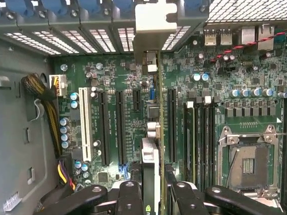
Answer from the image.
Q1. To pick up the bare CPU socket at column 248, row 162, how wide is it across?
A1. 7.7 centimeters.

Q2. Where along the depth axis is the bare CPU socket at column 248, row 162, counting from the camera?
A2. 24.6 centimeters.

